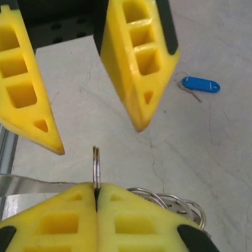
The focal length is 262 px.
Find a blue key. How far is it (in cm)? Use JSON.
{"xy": [200, 85], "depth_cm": 34.0}
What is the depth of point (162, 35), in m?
0.116
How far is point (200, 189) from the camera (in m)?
0.251
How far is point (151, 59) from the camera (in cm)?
11.9
